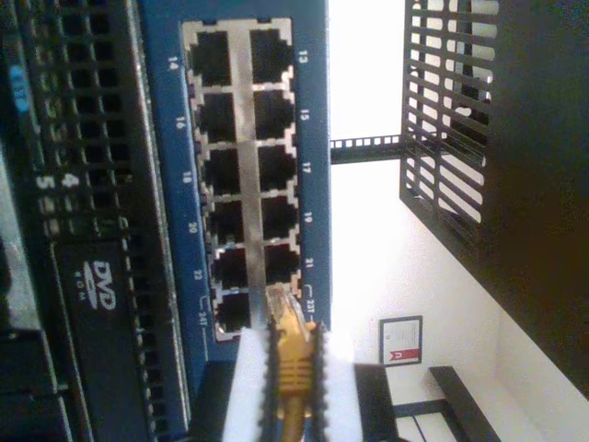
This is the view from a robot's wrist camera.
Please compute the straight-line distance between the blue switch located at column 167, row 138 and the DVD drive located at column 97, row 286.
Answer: 4.1 centimeters
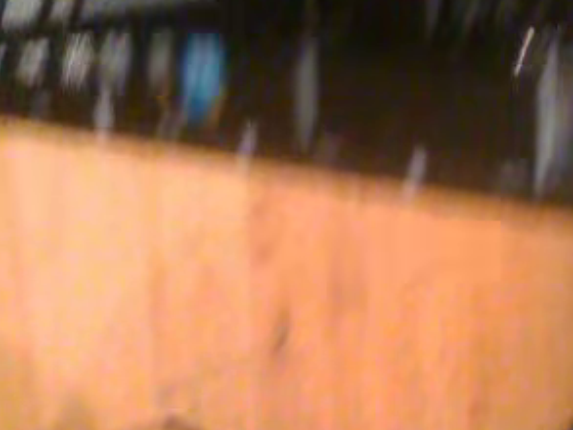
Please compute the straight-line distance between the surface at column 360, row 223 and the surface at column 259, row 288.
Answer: 19.7 centimeters
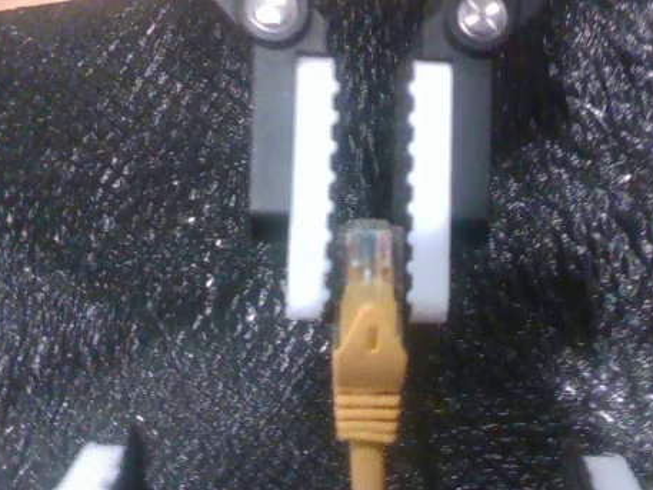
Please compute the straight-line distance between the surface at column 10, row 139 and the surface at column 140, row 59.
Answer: 7.7 centimeters
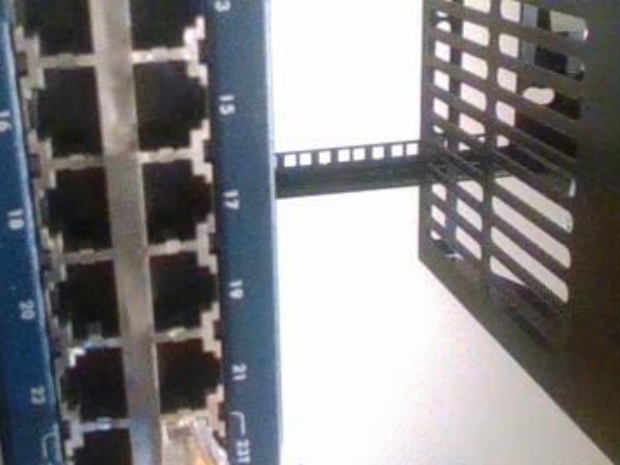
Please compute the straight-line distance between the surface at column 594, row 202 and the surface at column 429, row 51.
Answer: 23.2 centimeters
